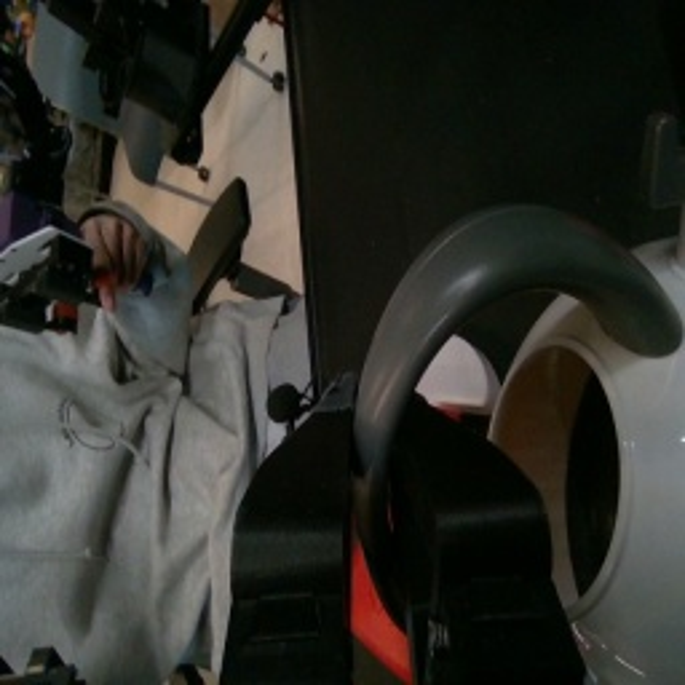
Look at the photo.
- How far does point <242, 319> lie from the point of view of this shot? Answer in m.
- Around 0.732 m.
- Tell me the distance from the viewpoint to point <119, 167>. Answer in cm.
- Looks like 389.3 cm.
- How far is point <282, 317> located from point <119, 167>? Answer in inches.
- Looks like 155.0 in.
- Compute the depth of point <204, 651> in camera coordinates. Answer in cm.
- Approximately 64.1 cm.
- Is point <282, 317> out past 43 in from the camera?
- No.
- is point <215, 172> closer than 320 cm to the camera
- Yes.
